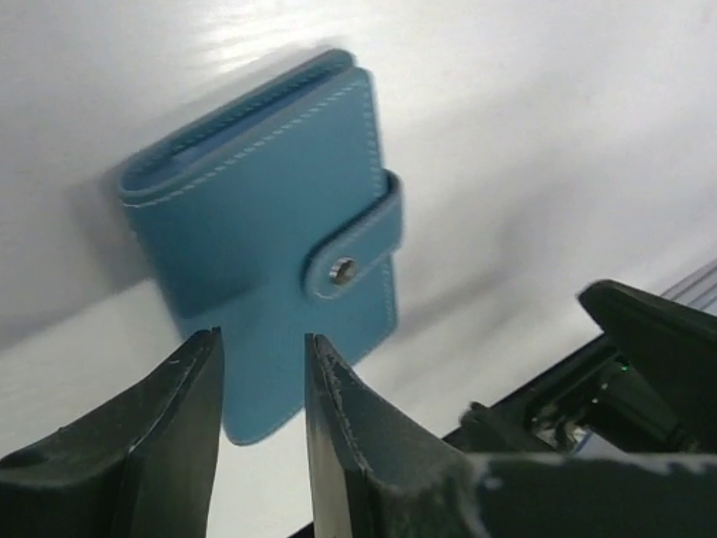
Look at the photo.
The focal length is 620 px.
1. What's the spatial distance between pixel (603, 373) and pixel (13, 444) in centimetres? Return JSON.
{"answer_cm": 40.3}
2. What is the depth value of pixel (709, 238) in centimetres? Return JSON.
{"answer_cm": 52.3}
3. Pixel (13, 444) is how far from the camera in centimetres? Return JSON.
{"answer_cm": 15.6}
4. Pixel (76, 227) is how far from the camera in centimetres? Return JSON.
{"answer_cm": 14.1}
